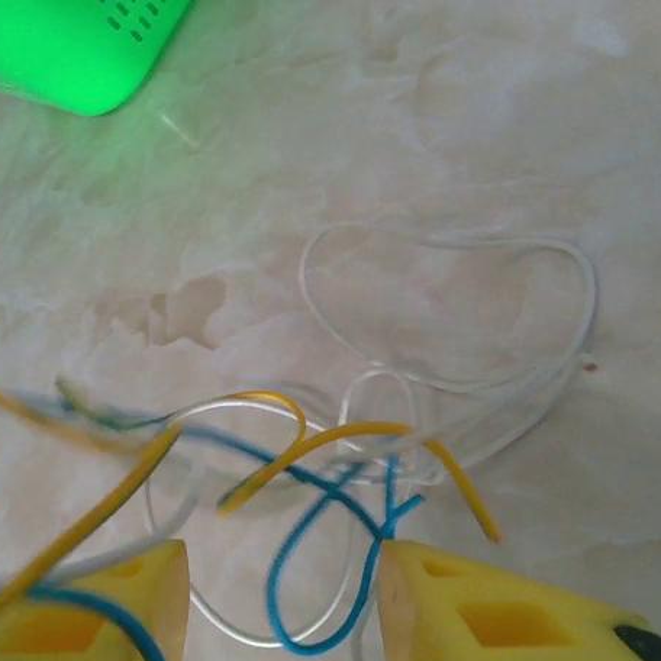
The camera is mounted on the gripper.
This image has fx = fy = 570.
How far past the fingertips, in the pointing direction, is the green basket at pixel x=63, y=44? ~0.213m
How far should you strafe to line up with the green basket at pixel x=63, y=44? 0.095m to the left
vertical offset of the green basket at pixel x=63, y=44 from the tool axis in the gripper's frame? 0.087m up
